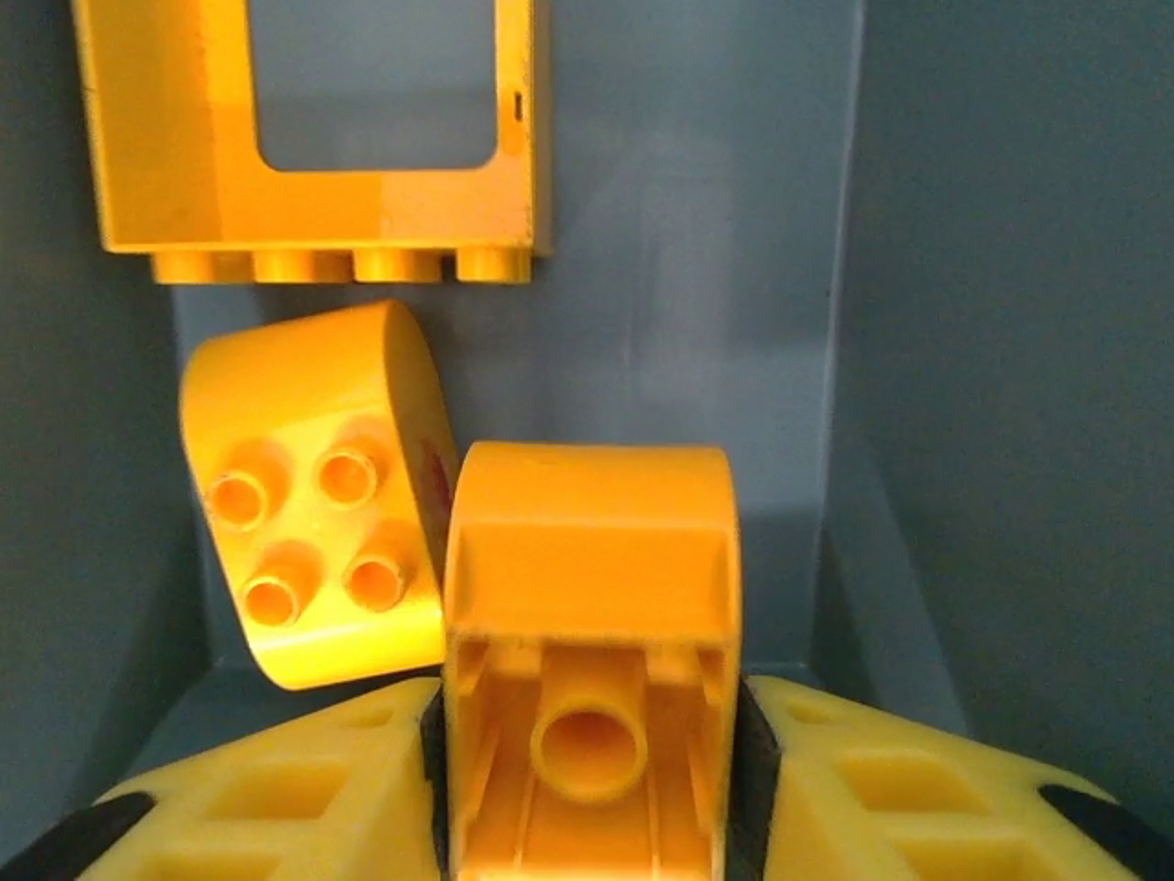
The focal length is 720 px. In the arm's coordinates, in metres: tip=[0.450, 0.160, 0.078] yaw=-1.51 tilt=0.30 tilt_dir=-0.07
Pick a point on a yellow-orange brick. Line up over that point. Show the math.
Yellow-orange brick: pixel (591, 608)
Where the gripper would land: (590, 714)
Error right in the image ≈ 0.000 m
Error up in the image ≈ 0.019 m
Image right, in the arm's axes = (cos(yaw), sin(yaw)) = (cos(-1.51), sin(-1.51)) = (0.061, -0.998)
Image up, in the arm's axes = (-sin(yaw), cos(yaw)) = (0.998, 0.061)
Move = error right * image right + error up * image up = 0.000 * (0.061, -0.998) + 0.019 * (0.998, 0.061) = (0.019, 0.001) m
Goal = tip + move = (0.450, 0.160) + (0.019, 0.001) = (0.469, 0.161) m
Distance to move = sqrt(0.019^2 + 0.001^2) = 0.019 m
Already lined up (within 0.02 m)? 0.019 < 0.02, so yes
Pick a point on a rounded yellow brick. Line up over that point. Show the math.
Rounded yellow brick: pixel (312, 496)
Where the gripper would land: (590, 714)
Error right in the image ≈ -0.040 m
Error up in the image ≈ 0.025 m
Image right, in the arm's axes = (cos(yaw), sin(yaw)) = (cos(-1.51), sin(-1.51)) = (0.061, -0.998)
Image up, in the arm's axes = (-sin(yaw), cos(yaw)) = (0.998, 0.061)
Move = error right * image right + error up * image up = -0.040 * (0.061, -0.998) + 0.025 * (0.998, 0.061) = (0.023, 0.041) m
Goal = tip + move = (0.450, 0.160) + (0.023, 0.041) = (0.473, 0.201) m
Distance to move = sqrt(0.023^2 + 0.041^2) = 0.047 m
Already lined up (within 0.02 m)? 0.047 >= 0.02, so no
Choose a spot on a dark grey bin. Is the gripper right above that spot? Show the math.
Dark grey bin: pixel (991, 368)
Where the gripper would land: (590, 714)
Error right in the image ≈ 0.054 m
Error up in the image ≈ 0.044 m
Image right, in the arm's axes = (cos(yaw), sin(yaw)) = (cos(-1.51), sin(-1.51)) = (0.061, -0.998)
Image up, in the arm's axes = (-sin(yaw), cos(yaw)) = (0.998, 0.061)
Move = error right * image right + error up * image up = 0.054 * (0.061, -0.998) + 0.044 * (0.998, 0.061) = (0.047, -0.051) m
Goal = tip + move = (0.450, 0.160) + (0.047, -0.051) = (0.497, 0.109) m
Distance to move = sqrt(0.047^2 + (-0.051)^2) = 0.069 m
Lined up (within 0.02 m)? 0.069 >= 0.02, so no
